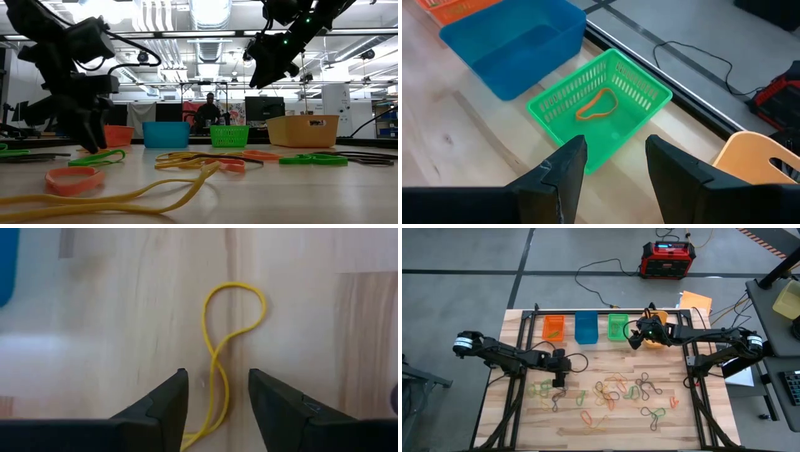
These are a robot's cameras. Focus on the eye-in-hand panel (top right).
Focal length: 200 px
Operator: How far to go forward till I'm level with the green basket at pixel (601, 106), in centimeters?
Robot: Close to 19.3 centimeters.
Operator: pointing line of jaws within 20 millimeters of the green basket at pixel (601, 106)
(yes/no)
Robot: no
